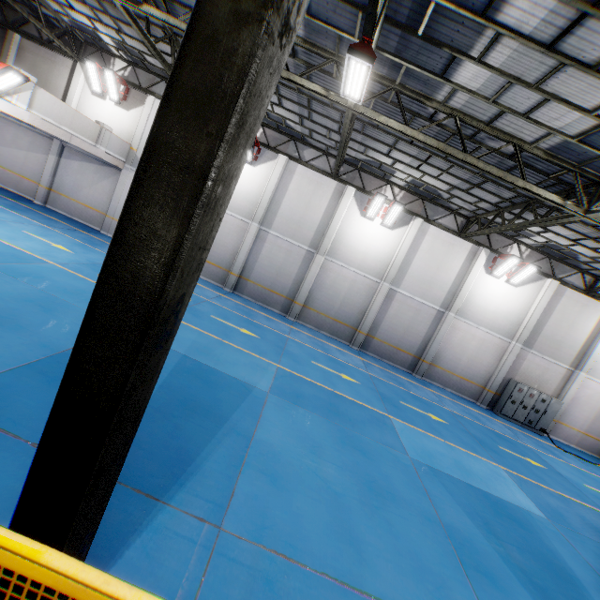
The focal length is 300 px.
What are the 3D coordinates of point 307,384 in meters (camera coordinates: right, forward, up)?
(0.22, 9.33, -2.64)

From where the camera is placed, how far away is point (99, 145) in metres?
14.6

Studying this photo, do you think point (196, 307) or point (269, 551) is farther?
point (196, 307)

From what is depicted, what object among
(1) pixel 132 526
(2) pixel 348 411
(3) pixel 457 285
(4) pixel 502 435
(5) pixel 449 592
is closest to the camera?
(1) pixel 132 526

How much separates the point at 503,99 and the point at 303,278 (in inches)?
448

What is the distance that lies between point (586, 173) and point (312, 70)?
8465 millimetres

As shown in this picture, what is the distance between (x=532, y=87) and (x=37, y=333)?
11.8m

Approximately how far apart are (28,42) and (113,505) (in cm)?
2441

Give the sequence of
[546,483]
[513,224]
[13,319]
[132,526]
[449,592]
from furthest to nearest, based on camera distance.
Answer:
[513,224]
[546,483]
[13,319]
[449,592]
[132,526]

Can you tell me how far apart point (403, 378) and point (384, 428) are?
24.6ft

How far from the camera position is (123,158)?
16.5 metres

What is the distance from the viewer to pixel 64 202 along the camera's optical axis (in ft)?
57.0

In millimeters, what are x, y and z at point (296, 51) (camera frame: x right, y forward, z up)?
(-101, 9266, 7688)

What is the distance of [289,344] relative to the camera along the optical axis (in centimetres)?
1253

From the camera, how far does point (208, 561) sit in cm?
339

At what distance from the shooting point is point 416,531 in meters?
5.30

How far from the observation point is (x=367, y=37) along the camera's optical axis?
5980 millimetres

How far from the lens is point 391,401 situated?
11.3 m

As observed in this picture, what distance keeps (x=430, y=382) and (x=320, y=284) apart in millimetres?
8614

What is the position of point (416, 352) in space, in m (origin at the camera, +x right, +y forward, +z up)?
(6.72, 17.27, -3.05)

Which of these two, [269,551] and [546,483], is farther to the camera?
[546,483]

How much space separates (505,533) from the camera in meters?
6.39

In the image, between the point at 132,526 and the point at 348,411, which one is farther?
the point at 348,411
